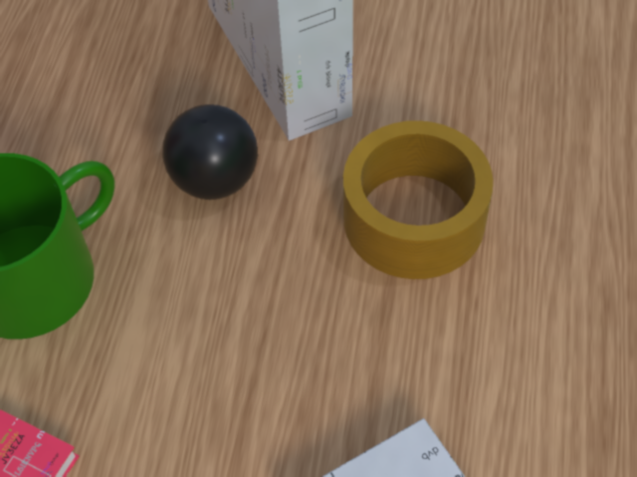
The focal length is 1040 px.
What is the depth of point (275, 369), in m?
0.671
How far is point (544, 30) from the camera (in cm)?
83.0
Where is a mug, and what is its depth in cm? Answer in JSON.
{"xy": [61, 260], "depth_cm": 65.1}
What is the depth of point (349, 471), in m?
0.604
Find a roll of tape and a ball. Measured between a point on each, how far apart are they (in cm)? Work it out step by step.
Roll of tape: pixel (421, 159), depth ≈ 73.7 cm
Ball: pixel (210, 151), depth ≈ 69.5 cm
Gap across the image ≈ 14.5 cm
Depth gap = 73.7 − 69.5 = 4.2 cm
Straight-line distance = √(gap across the image² + depth gap²) = √(14.5² + 4.2²) = 15.1 cm
